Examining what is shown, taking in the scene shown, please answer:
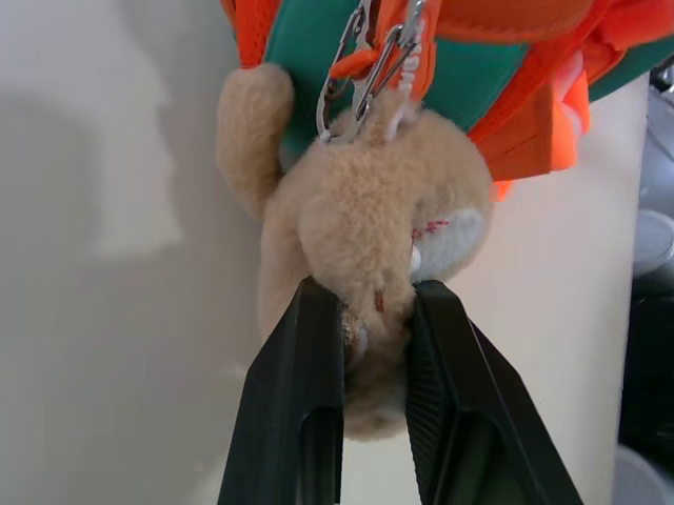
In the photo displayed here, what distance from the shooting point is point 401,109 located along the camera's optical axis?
79 mm

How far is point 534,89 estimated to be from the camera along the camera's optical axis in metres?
0.11

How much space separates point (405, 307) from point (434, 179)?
26 millimetres

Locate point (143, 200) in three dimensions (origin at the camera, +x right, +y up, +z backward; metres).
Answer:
(-0.065, 0.018, -0.139)

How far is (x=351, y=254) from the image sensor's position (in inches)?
3.00

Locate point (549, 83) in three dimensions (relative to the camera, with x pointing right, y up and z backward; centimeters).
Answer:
(5.6, 4.5, -10.9)

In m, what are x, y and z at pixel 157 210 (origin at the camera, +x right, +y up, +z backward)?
(-0.060, 0.015, -0.139)

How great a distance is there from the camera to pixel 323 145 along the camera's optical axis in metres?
0.09

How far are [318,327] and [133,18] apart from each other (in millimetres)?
150

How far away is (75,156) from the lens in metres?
0.14

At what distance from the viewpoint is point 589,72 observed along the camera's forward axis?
124 mm

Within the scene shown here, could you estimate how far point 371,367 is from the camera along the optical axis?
3.02 inches

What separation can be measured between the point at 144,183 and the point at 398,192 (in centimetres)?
9.9

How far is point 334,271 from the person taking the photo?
77 mm

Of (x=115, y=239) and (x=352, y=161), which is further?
(x=115, y=239)

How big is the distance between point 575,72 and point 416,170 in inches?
2.78

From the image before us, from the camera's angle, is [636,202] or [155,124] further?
[636,202]

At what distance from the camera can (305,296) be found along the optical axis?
0.07 meters

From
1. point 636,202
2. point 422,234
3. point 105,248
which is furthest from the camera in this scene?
point 636,202

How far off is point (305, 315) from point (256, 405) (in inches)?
0.65

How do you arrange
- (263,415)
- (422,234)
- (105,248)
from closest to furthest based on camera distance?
(263,415) < (422,234) < (105,248)

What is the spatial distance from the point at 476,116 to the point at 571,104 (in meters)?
0.04

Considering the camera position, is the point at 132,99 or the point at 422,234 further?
the point at 132,99
